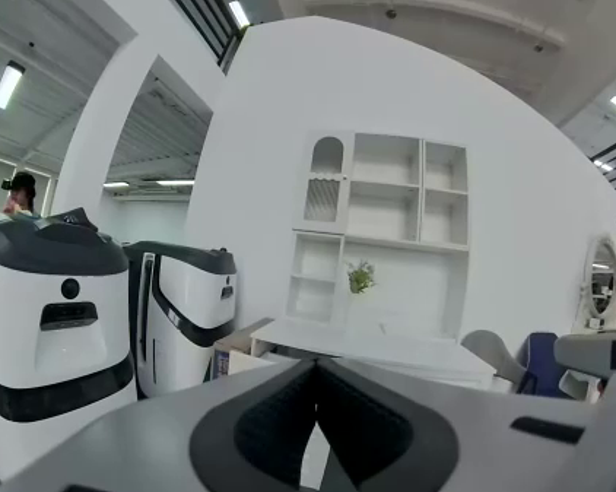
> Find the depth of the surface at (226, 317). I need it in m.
1.225 metres
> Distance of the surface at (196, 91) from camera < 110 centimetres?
No
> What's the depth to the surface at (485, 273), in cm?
119.1 centimetres
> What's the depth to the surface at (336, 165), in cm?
122.4 centimetres
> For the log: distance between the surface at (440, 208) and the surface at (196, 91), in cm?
210.8 centimetres
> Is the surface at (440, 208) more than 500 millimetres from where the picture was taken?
Yes
